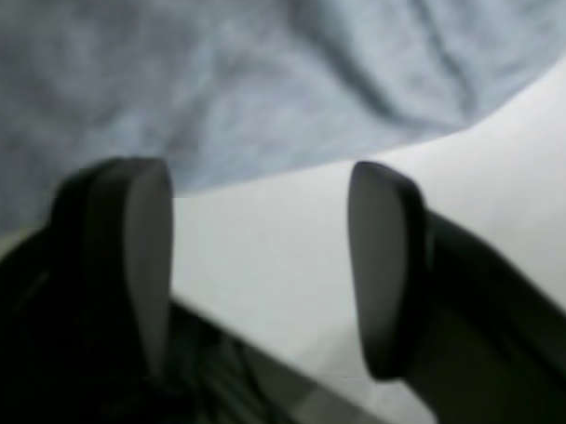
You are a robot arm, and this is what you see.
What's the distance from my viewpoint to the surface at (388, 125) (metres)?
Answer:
0.225 m from the camera.
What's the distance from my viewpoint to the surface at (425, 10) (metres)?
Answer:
0.220 m from the camera.
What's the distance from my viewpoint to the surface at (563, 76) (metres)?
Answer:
0.295 m from the camera.
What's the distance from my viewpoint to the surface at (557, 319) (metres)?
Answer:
0.066 m from the camera.
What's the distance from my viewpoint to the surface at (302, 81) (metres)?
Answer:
0.193 m from the camera.
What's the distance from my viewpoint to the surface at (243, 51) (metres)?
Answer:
0.177 m from the camera.
